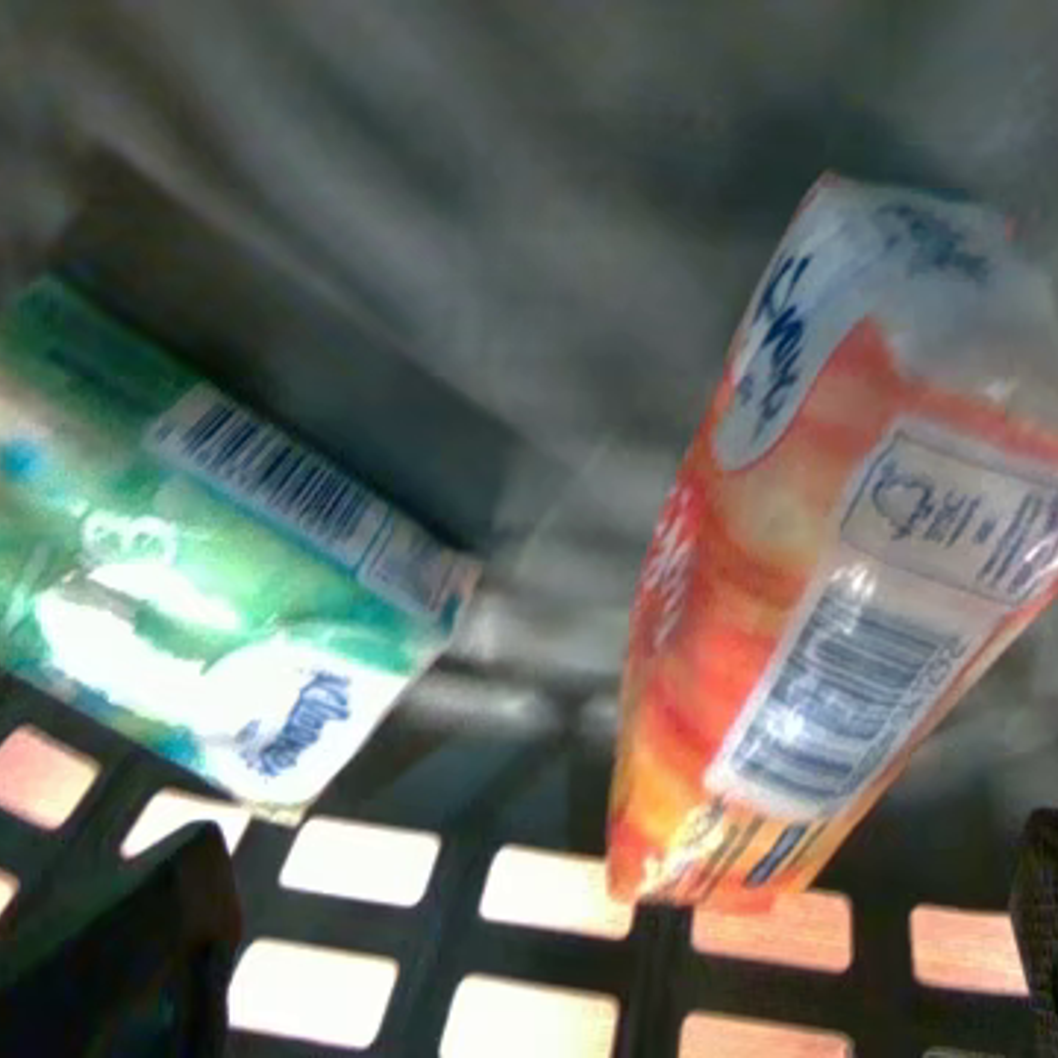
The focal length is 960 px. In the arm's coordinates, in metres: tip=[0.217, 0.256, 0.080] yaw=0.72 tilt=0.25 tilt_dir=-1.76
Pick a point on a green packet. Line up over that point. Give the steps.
Green packet: at (130, 542)
Spot straight below the gripper: (640, 801)
Error right in the picture ≈ -0.075 m
Error up in the picture ≈ 0.007 m
Picture right, in the arm's axes = (cos(yaw), sin(yaw)) = (cos(0.72), sin(0.72)) = (0.752, 0.659)
Picture up, in the arm's axes = (-sin(yaw), cos(yaw)) = (-0.659, 0.752)
Move = error right × picture right + error up × picture up = -0.075 × (0.752, 0.659) + 0.007 × (-0.659, 0.752) = (-0.061, -0.044) m
Target = tip + move = (0.217, 0.256) + (-0.061, -0.044) = (0.156, 0.212) m
Length of the move = √((-0.061)² + (-0.044)²) = 0.075 m
Lined up to begin with (within 0.02 m)? 0.075 ≥ 0.02, so no
